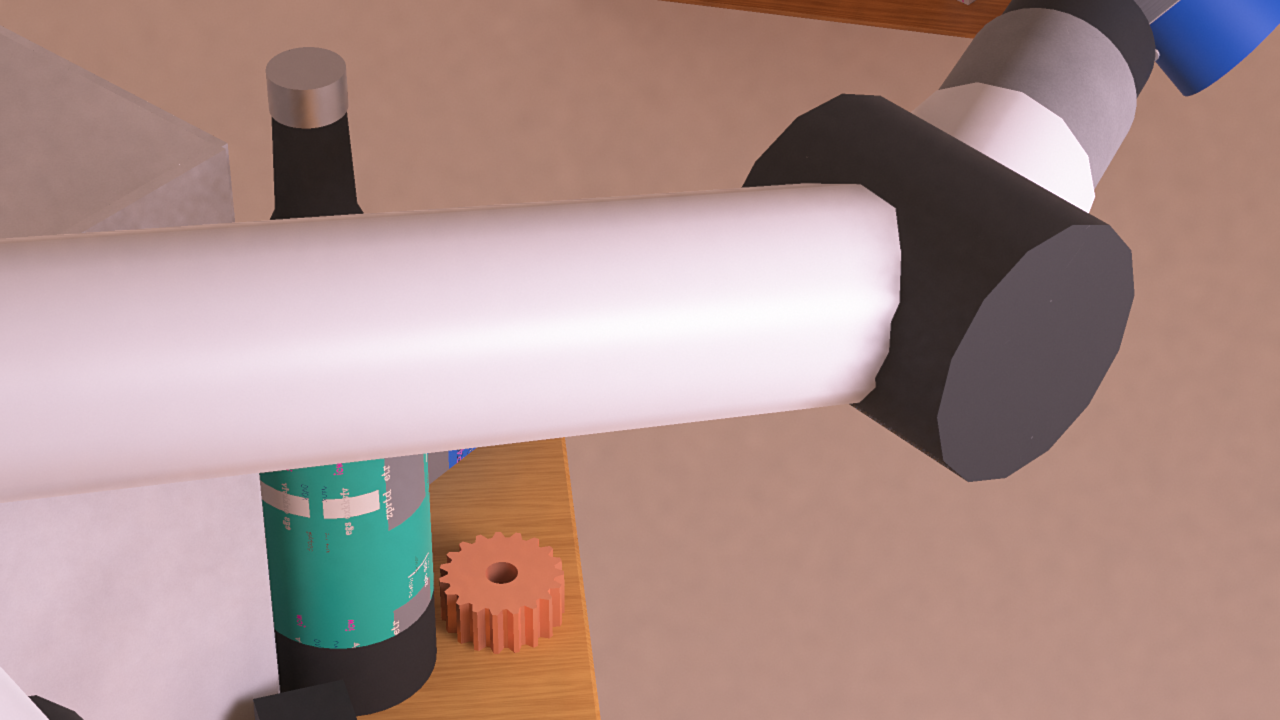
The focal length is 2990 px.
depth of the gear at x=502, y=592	1.3 meters
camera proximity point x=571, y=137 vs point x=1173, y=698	point x=1173, y=698
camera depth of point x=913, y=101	3.1 meters
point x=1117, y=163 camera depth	3.1 meters
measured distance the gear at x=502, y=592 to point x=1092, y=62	0.4 meters
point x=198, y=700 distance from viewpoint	1.2 meters
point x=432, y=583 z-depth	1.3 meters
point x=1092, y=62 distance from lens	1.0 meters
